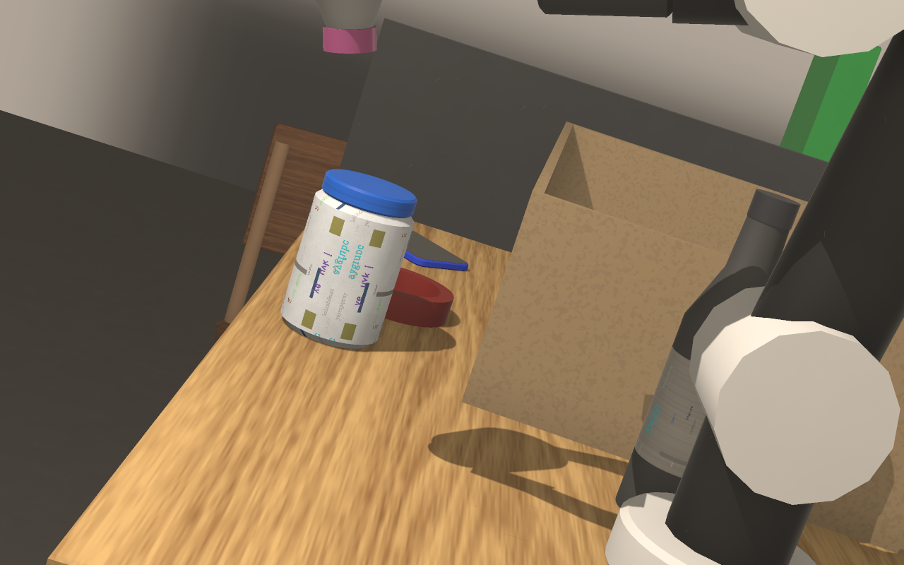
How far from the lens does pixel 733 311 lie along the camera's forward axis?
31.04 inches

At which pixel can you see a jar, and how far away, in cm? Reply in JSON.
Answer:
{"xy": [349, 259], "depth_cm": 100.9}

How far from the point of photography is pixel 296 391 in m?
0.912

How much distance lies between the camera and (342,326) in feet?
3.357

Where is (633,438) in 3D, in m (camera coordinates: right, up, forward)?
(0.136, -0.117, 0.989)

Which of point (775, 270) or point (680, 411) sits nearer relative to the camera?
point (775, 270)

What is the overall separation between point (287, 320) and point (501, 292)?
6.95 inches

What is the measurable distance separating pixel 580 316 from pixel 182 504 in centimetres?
37.7

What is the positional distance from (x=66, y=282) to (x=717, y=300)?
3.285m

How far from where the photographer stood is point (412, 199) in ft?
3.370

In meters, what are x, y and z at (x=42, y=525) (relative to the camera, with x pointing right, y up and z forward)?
(-0.775, -0.460, 2.496)

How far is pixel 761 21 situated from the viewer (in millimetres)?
639

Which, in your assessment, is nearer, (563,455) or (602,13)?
(602,13)

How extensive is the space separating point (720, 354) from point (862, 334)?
79 millimetres

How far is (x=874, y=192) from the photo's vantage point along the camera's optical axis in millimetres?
709

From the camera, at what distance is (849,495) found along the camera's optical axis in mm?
978

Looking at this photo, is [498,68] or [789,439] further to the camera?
[498,68]

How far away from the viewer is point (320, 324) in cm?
102.2
